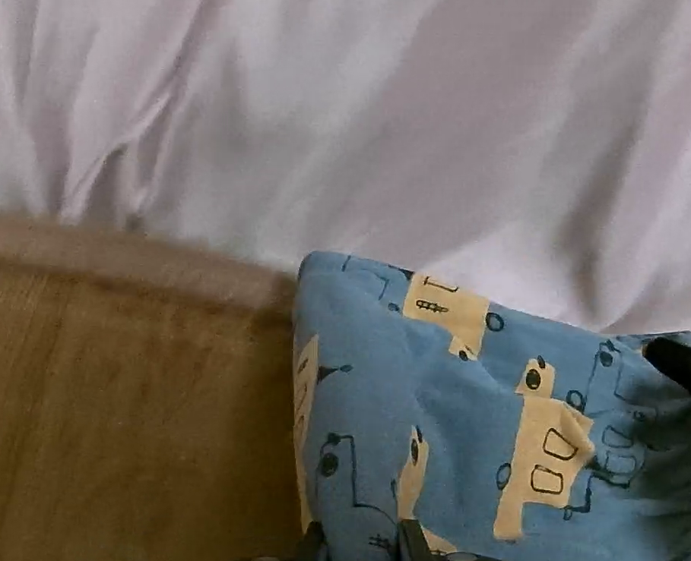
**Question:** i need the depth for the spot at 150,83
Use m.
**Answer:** About 0.316 metres.

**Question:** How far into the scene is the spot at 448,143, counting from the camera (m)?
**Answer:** The depth is 0.356 metres.

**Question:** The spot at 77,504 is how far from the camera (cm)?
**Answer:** Looks like 20.4 centimetres.

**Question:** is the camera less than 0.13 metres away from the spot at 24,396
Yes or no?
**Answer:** No

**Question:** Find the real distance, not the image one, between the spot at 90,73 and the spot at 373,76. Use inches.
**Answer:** About 6.7 inches apart.

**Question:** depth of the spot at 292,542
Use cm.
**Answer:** 22.6 centimetres, roughly.

